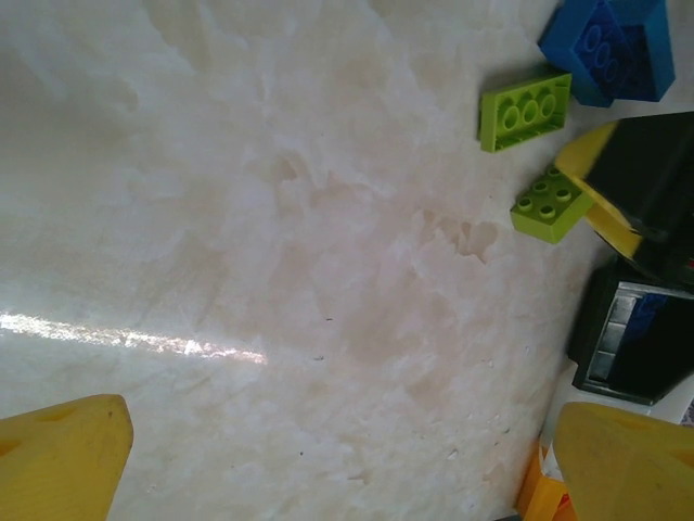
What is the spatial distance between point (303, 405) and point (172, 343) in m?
0.094

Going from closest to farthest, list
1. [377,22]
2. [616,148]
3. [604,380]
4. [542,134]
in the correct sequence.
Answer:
[377,22]
[616,148]
[542,134]
[604,380]

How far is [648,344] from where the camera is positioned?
1.488 feet

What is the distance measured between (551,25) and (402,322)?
0.193 m

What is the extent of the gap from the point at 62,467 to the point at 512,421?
1.424 ft

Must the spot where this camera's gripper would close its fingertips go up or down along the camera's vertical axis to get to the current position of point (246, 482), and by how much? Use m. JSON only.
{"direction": "down", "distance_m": 0.094}

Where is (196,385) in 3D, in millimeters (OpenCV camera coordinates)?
(-69, 59, 205)

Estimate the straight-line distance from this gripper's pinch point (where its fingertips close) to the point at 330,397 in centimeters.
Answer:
17.4

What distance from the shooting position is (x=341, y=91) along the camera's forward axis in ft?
0.610

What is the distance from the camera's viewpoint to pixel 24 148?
0.134 metres

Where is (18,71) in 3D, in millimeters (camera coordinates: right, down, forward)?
(-96, -58, 127)

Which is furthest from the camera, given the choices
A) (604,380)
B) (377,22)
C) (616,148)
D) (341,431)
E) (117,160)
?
(604,380)

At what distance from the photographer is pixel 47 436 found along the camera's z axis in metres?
0.071

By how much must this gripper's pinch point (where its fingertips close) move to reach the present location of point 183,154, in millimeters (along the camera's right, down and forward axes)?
(-60, -76, 67)

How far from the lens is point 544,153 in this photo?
28.3 centimetres

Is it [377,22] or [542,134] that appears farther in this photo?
[542,134]

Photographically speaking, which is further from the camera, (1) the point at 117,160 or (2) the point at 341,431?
(2) the point at 341,431

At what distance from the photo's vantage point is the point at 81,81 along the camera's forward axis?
13.6 cm

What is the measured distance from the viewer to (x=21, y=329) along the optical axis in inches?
6.05

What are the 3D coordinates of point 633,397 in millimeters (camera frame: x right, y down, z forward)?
(271, 123, 389)

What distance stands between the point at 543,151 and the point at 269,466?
26.6 centimetres

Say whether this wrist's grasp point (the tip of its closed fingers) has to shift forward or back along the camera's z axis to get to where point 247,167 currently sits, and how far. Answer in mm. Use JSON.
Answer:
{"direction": "forward", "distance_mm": 83}

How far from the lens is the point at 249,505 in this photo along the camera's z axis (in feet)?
0.854

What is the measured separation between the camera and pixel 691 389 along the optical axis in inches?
18.58

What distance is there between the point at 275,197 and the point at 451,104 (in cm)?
10.7

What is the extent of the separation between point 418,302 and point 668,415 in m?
0.432

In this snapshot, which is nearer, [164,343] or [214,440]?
[164,343]
